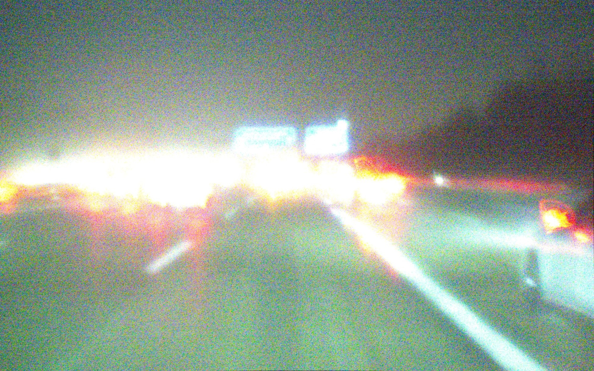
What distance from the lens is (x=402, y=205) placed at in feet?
134

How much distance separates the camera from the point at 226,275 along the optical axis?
14625 millimetres

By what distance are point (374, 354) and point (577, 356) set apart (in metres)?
1.68

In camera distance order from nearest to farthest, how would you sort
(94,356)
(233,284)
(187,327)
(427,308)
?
(94,356) < (187,327) < (427,308) < (233,284)

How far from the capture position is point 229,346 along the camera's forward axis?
352 inches

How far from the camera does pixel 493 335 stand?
978cm

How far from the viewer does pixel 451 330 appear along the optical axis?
974 cm

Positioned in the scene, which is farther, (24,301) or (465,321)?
(24,301)

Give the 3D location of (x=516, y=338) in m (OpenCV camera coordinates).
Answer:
(1.94, 1.37, 9.29)

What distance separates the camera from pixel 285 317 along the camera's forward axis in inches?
420

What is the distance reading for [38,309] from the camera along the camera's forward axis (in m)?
11.4

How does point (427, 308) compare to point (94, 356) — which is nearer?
point (94, 356)

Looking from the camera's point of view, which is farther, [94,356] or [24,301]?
[24,301]

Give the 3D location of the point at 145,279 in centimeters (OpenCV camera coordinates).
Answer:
(-205, 133, 1450)

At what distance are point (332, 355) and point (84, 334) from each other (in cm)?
245

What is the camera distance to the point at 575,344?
29.8 ft

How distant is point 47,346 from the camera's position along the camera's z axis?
9.03 metres

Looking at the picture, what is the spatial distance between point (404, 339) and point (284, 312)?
1.94 meters

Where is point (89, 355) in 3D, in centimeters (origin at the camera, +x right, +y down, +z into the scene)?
(-165, 139, 856)

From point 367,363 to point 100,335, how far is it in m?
2.49

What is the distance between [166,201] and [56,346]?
2367cm

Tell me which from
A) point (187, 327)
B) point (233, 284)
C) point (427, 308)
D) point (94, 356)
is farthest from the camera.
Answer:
point (233, 284)

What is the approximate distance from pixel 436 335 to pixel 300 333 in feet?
4.14
